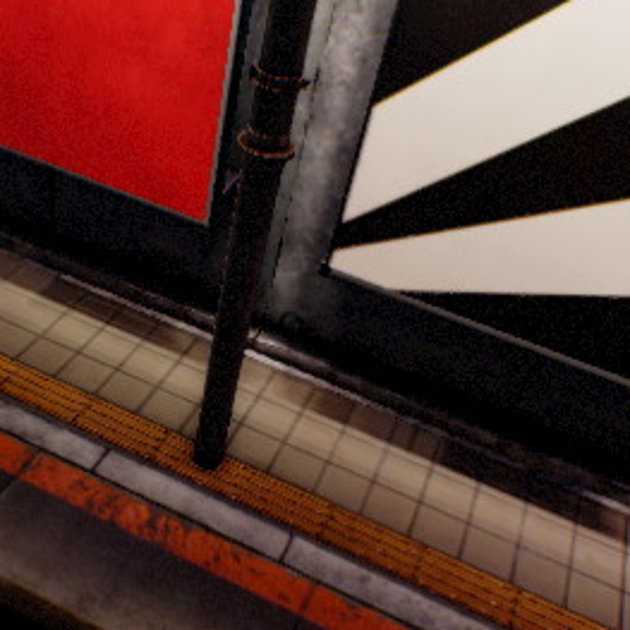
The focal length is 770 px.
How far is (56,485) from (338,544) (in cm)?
187

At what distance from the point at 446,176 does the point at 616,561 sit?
2942 millimetres

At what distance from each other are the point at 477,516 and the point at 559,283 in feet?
6.00

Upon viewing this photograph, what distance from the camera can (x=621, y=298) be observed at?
14.4ft

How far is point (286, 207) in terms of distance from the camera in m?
5.59

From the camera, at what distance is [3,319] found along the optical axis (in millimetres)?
5862

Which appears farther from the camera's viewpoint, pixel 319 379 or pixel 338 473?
pixel 319 379

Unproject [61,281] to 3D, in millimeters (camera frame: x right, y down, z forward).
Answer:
(-2191, -276, 6390)

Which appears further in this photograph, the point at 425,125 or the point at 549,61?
the point at 425,125

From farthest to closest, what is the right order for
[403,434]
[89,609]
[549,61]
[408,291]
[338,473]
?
[403,434]
[338,473]
[408,291]
[89,609]
[549,61]

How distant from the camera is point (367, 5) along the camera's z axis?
185 inches

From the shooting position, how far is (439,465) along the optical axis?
18.6 ft

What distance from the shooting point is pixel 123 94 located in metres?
4.75

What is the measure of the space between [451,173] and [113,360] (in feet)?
9.63

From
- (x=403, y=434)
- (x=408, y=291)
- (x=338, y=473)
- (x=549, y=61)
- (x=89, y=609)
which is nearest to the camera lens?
(x=549, y=61)

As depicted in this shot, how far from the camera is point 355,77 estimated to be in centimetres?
493

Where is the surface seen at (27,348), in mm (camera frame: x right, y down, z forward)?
(-2219, 266, 5675)

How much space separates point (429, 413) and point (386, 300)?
0.95 meters

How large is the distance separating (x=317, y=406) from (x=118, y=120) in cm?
254

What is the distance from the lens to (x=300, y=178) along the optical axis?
5.42m

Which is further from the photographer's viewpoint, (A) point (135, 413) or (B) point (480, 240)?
(A) point (135, 413)

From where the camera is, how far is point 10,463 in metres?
4.83

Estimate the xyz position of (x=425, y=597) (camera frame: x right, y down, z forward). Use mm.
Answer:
(662, 1762, 4759)
